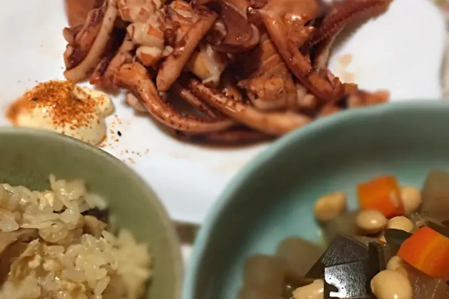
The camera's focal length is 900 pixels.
What's the camera's distance to the dollop of mayonnaise @ (64, 111) (mm)?
about 359 millimeters
What is the longest dimension of the dollop of mayonnaise @ (64, 111) (mm)?
about 40 millimeters
Can you tell me whether the diced carrot @ (432, 253) or the grilled squid tentacle @ (161, 108) is closer to the camera?
the diced carrot
